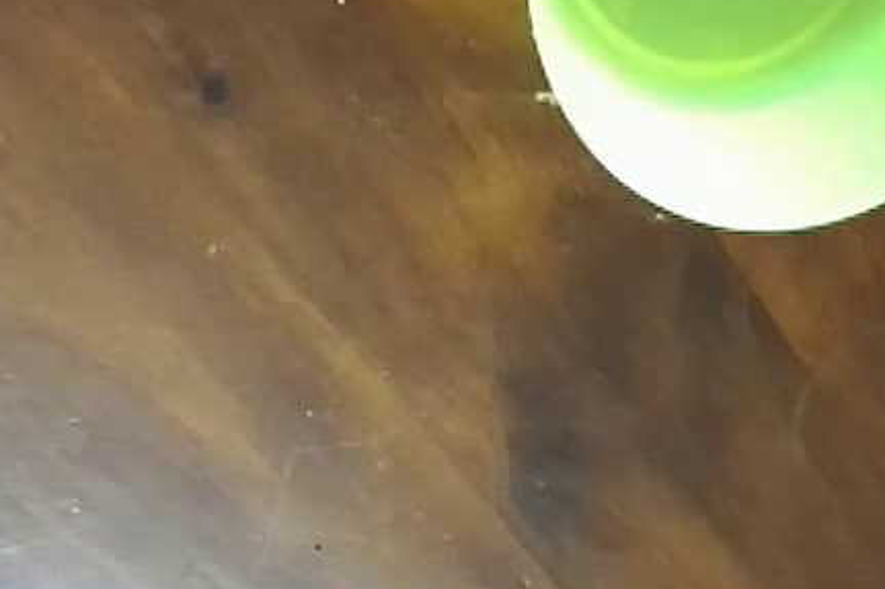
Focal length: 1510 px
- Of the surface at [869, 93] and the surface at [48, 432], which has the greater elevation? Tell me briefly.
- It's the surface at [869, 93].
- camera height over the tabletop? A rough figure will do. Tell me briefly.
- It's 32 cm up.
